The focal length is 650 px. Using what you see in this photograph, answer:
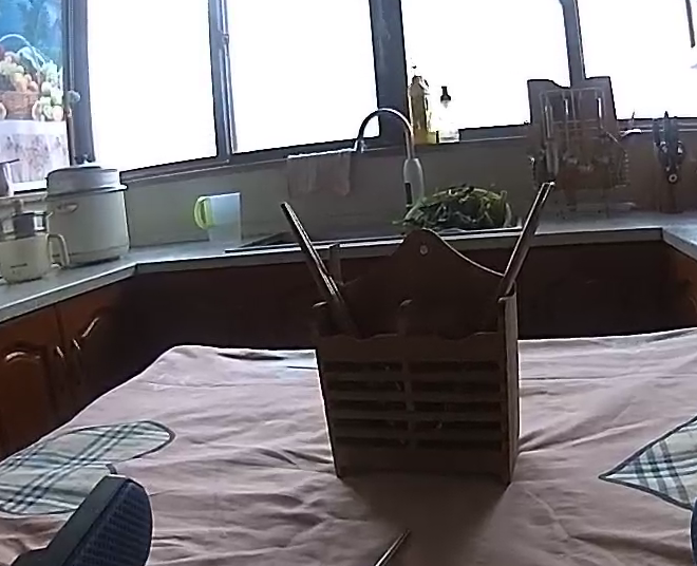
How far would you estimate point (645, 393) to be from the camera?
56.9 centimetres

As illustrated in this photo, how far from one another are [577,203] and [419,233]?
1463 millimetres

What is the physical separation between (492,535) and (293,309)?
1.328 metres

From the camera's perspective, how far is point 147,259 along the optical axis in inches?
72.47

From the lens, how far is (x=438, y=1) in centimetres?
218.6

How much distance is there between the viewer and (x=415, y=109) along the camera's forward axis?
2.065m

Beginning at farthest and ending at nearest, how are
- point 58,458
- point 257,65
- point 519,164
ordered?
point 257,65 > point 519,164 > point 58,458

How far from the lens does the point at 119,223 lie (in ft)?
6.450

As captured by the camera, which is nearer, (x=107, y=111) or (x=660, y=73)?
(x=660, y=73)

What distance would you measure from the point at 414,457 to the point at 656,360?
0.345 m

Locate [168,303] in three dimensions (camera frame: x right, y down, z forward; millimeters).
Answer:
(-506, 56, 1780)

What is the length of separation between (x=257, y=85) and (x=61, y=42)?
92.0 centimetres

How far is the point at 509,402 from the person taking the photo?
450 millimetres

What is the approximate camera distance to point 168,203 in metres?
2.380

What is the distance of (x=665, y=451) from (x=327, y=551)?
0.890 feet

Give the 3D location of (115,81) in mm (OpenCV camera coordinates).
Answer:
(-1002, -847, 2553)

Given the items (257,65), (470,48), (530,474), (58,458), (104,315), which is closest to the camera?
(530,474)

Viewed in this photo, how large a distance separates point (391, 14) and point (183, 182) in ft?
3.207

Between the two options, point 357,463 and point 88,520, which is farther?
point 357,463

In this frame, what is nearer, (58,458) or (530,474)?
(530,474)

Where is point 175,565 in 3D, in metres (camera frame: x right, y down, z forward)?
(-0.114, 0.179, 0.379)

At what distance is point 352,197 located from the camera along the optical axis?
2139 millimetres

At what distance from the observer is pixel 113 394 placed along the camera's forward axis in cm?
74.4
